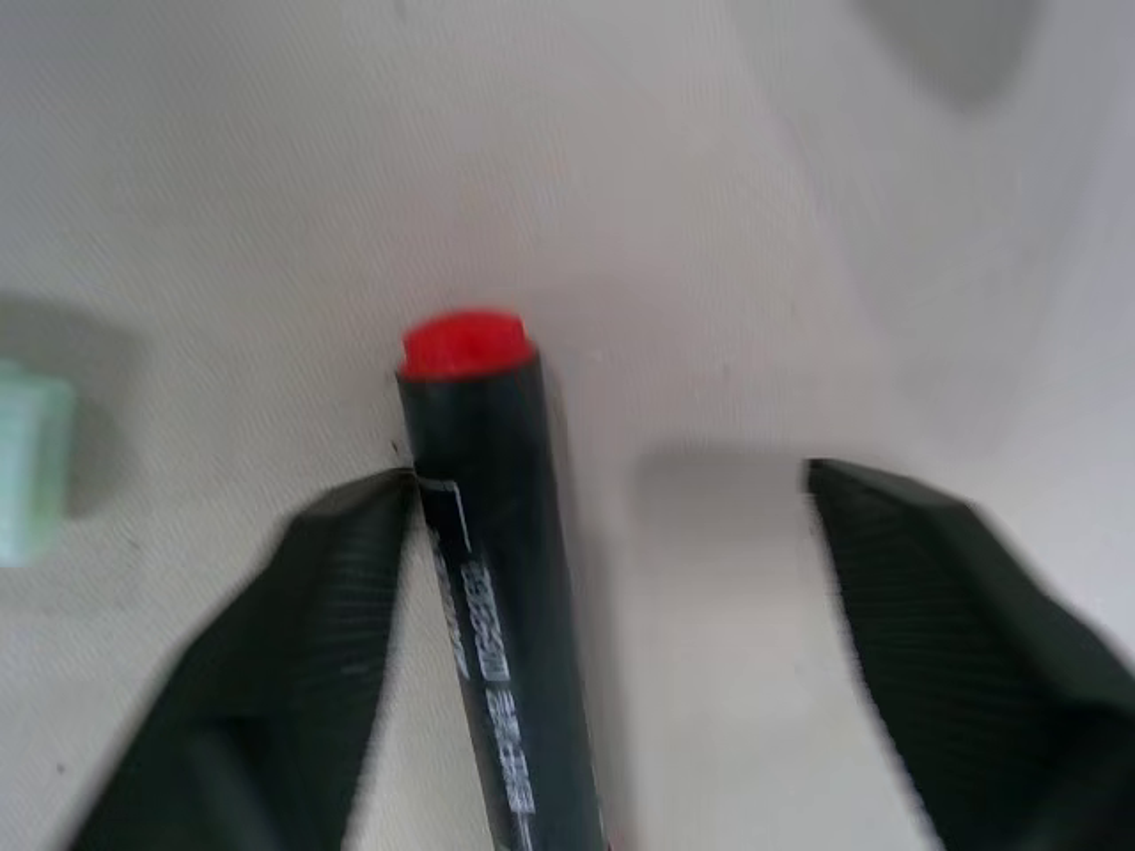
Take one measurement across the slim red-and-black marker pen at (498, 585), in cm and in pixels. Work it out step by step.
True span: about 1.7 cm
Opposite edges: (443, 593), (566, 576)
Span in the image = sqrt((566 - 443)^2 + (593 - 576)^2) = 124 px
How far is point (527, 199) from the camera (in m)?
0.096
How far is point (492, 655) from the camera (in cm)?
9.6
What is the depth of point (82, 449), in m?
0.094
